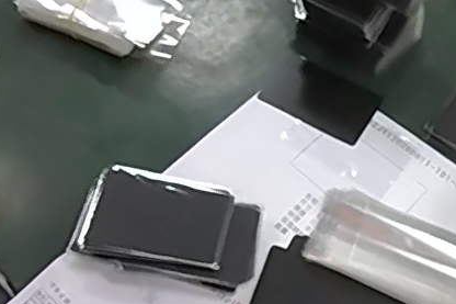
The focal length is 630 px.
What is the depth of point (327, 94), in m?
0.490
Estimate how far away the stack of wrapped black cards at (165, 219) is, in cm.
42.4
